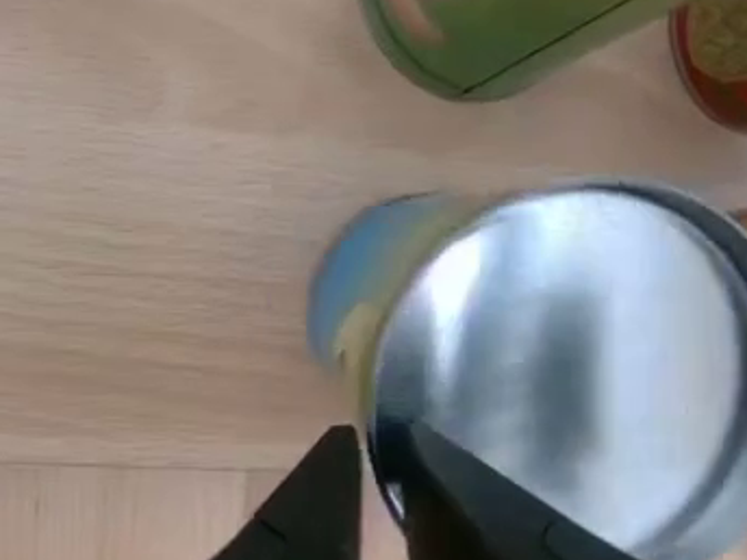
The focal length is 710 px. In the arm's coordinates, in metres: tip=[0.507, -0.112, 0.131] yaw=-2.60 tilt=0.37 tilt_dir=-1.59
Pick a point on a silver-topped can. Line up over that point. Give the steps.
Silver-topped can: at (559, 322)
Spot straight below the gripper: (278, 402)
Offset right in the image ~ 0.034 m
Offset up in the image ~ 0.023 m
Image right, in the arm's axes = (cos(yaw), sin(yaw)) = (cos(-2.60), sin(-2.60)) = (-0.857, -0.516)
Image up, in the arm's axes = (-sin(yaw), cos(yaw)) = (0.516, -0.857)
Move = offset right * image right + offset up * image up = 0.034 * (-0.857, -0.516) + 0.023 * (0.516, -0.857) = (-0.017, -0.037) m
Goal = tip + move = (0.507, -0.112) + (-0.017, -0.037) = (0.490, -0.149) m
Length of the move = sqrt((-0.017)**2 + (-0.037)**2) = 0.041 m
Lined up to begin with (within 0.02 m)? 0.041 >= 0.02, so no
